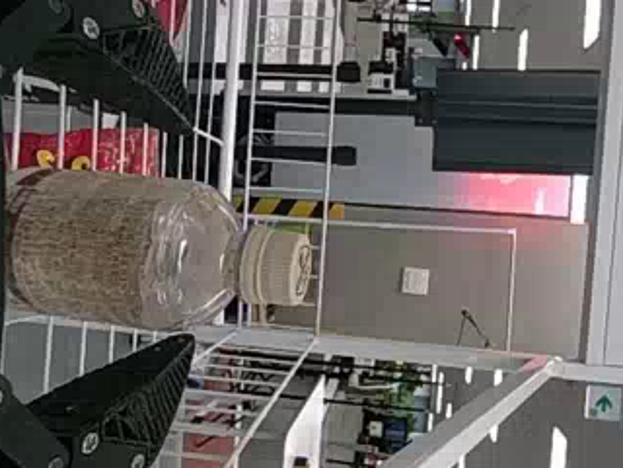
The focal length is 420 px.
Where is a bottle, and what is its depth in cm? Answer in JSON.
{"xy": [133, 254], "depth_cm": 14.6}
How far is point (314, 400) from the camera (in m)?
1.534
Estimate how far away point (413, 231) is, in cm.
201.0
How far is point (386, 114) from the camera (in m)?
1.306
